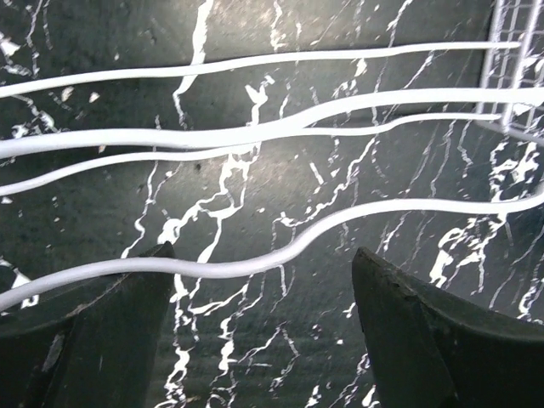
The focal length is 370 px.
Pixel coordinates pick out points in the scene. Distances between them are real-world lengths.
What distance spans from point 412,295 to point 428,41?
0.179 meters

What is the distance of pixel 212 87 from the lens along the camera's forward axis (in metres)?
0.191

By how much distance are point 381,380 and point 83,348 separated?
0.277ft

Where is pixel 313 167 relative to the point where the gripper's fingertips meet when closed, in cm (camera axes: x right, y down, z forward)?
(3.0, -4.2, 8.0)

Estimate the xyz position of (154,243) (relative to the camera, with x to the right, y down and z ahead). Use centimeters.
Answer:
(-7.1, 2.4, 22.0)

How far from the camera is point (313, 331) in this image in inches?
11.59

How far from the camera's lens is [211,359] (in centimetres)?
27.6

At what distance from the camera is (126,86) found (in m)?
0.179

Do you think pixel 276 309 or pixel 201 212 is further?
pixel 276 309

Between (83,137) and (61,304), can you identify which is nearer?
(61,304)

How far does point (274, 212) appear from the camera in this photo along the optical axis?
23.5 cm

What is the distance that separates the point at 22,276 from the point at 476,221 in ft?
1.048

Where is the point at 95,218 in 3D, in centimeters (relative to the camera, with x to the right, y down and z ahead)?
(-9.8, 0.8, 20.3)

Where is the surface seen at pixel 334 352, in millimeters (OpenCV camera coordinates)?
(54, 127, 314)

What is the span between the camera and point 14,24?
15.5 cm

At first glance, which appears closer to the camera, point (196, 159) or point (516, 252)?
point (196, 159)

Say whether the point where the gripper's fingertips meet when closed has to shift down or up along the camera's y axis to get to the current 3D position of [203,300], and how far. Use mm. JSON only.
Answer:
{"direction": "down", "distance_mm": 46}

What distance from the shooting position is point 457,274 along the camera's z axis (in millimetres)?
317

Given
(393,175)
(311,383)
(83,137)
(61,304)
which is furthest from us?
(311,383)

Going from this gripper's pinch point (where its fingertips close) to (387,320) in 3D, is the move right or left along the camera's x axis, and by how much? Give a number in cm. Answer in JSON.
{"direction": "right", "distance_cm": 3.8}

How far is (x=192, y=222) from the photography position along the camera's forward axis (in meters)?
0.221

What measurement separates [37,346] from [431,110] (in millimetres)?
241

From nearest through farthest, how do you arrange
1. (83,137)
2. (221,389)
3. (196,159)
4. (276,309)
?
(83,137) < (196,159) < (276,309) < (221,389)

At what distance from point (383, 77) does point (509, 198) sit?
16.2 centimetres

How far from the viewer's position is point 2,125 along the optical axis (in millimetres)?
170

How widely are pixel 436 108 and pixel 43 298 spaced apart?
10.56 inches

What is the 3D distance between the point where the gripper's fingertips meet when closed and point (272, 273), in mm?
111
